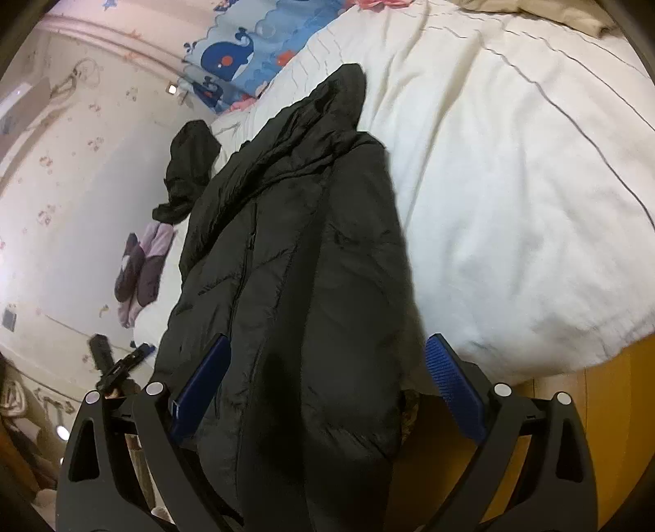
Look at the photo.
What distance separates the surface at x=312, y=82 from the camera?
Looks like 57.6cm.

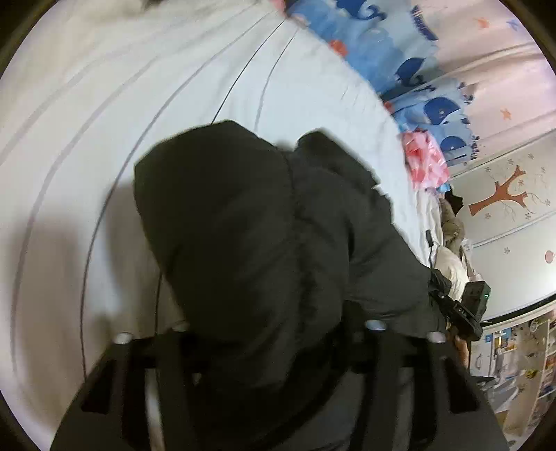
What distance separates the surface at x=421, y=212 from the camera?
Looks like 73.9cm.

